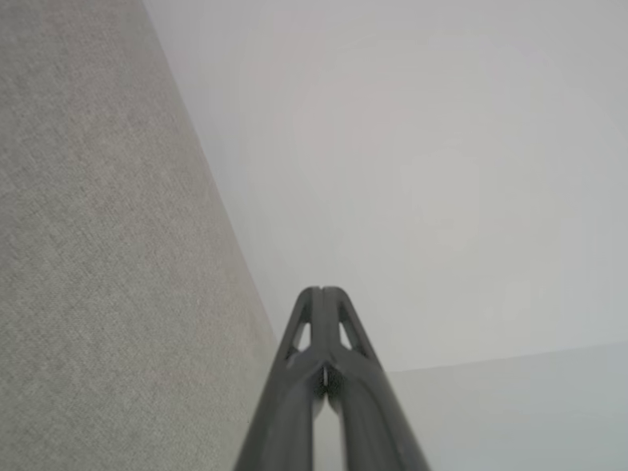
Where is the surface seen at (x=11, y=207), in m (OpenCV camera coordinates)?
(-0.128, -0.012, 0.167)

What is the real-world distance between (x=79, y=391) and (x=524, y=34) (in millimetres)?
512

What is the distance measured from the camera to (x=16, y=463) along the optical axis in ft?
0.504

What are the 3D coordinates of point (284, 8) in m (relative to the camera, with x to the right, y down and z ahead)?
(-0.034, -0.253, 0.438)

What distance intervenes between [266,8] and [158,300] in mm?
351

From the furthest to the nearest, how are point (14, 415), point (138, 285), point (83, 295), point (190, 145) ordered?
point (190, 145)
point (138, 285)
point (83, 295)
point (14, 415)

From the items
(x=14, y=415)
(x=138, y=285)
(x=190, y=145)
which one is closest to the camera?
(x=14, y=415)

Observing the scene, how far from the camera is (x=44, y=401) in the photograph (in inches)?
6.61

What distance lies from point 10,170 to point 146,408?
0.147 meters

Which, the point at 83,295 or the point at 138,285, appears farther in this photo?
the point at 138,285

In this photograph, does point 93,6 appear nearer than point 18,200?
No

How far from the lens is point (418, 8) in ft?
1.389

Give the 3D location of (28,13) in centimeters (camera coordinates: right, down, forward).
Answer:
(-14.2, -11.1, 19.4)

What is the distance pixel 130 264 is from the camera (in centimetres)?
23.7

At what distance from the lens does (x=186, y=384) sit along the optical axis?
27.4 cm

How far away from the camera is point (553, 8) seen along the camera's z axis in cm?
41.2

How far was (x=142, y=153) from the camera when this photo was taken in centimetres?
27.2

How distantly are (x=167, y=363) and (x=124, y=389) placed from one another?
0.043 meters

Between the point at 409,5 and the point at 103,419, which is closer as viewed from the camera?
the point at 103,419

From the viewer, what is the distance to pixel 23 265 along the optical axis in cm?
16.8

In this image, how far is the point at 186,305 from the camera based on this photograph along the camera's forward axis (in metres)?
0.294

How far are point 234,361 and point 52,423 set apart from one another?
198mm

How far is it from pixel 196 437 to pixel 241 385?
9.0 cm
